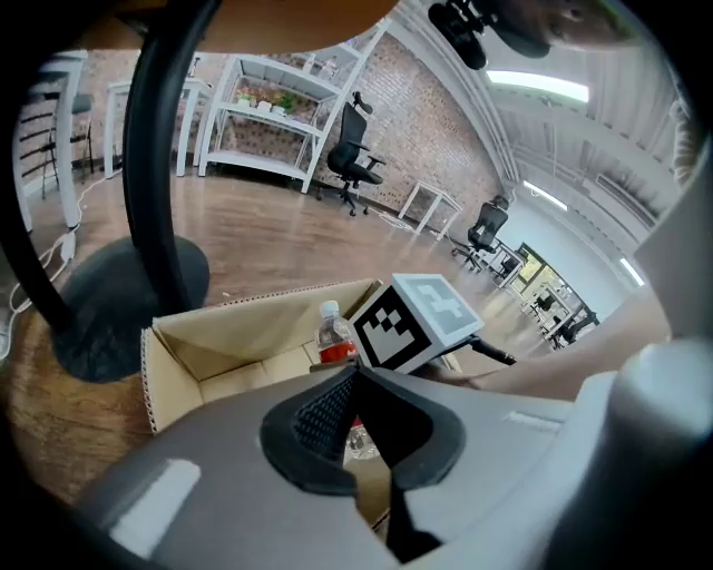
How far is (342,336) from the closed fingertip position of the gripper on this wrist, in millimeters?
118

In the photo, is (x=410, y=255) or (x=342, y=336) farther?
(x=410, y=255)

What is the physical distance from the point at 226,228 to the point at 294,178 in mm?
1706

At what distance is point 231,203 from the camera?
0.810m

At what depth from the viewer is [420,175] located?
257.2 centimetres

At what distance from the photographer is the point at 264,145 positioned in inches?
57.23

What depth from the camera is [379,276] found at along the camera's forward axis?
0.893 m

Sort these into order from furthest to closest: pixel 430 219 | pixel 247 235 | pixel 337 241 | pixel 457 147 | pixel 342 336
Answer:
1. pixel 430 219
2. pixel 457 147
3. pixel 337 241
4. pixel 247 235
5. pixel 342 336

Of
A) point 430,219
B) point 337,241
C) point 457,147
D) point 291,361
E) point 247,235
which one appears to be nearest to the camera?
point 291,361

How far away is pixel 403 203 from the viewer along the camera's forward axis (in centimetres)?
288.3

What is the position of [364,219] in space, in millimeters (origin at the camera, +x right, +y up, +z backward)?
(84, 690, -1703)

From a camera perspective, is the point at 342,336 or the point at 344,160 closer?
the point at 342,336

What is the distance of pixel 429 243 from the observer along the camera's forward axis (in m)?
2.392

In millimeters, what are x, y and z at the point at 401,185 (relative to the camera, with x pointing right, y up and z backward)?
(768, 1719, -2592)

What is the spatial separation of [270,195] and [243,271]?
3.165 ft

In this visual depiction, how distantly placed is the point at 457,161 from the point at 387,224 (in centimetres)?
241.0

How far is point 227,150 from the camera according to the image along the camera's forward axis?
124.0cm

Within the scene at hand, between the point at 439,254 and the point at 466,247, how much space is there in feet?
11.481

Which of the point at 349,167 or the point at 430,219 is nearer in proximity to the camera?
the point at 349,167

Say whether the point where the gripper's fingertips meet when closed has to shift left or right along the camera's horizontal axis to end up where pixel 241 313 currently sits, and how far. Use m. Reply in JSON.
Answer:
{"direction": "left", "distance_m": 0.168}

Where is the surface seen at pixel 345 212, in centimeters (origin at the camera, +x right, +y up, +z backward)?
(-11.0, 73.9, -161.5)

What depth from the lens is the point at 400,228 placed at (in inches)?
85.54

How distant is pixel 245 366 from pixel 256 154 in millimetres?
2264

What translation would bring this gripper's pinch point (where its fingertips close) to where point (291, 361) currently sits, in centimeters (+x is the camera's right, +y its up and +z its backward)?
(-16.2, -12.6, -25.0)

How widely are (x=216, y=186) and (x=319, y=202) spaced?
35.32 inches

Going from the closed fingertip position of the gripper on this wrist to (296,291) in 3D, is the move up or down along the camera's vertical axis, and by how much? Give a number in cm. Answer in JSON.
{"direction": "up", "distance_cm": 4.4}

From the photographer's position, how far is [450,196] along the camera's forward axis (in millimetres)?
3205
